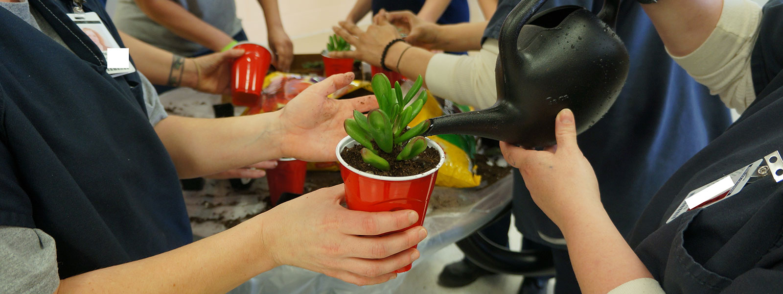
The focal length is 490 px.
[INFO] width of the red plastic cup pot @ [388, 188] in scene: 9.1 cm.
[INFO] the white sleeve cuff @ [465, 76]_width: 11.2 cm.
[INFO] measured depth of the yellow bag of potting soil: 81.7 cm.
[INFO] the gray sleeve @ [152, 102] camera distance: 72.0 cm.
